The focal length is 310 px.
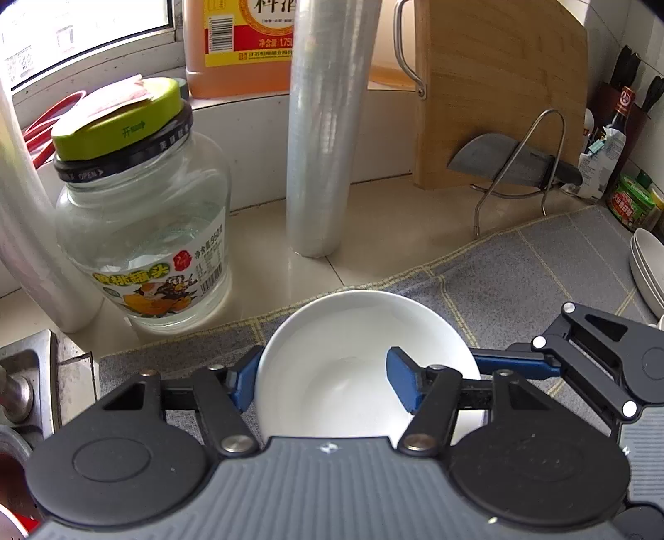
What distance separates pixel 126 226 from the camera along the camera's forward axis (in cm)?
12.2

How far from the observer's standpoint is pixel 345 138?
0.18 meters

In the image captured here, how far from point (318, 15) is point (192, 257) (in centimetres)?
14.3

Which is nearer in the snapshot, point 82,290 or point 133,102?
point 133,102

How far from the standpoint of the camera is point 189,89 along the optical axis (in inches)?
7.74

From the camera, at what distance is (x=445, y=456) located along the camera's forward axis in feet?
0.18

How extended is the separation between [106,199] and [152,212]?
25 mm

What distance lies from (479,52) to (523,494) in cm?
28.0

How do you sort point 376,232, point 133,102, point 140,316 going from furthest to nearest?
point 376,232 > point 140,316 > point 133,102

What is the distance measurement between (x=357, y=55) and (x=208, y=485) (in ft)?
0.62

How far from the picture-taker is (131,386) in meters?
0.08

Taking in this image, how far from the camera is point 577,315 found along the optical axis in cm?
11.9

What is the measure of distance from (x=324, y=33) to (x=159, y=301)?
172mm

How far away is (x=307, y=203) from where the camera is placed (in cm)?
21.0

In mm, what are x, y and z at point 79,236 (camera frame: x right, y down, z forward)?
(-122, -21, 114)

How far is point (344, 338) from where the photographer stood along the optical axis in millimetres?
159

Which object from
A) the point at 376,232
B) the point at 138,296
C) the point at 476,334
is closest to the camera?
the point at 138,296

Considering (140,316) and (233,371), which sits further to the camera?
(140,316)

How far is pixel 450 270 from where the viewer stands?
0.807 ft

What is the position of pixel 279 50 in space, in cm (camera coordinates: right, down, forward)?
(-3.7, -17.0, 18.3)

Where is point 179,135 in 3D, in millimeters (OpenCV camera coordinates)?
(-71, -68, 124)

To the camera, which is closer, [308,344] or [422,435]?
[422,435]

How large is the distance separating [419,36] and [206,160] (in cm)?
17.3
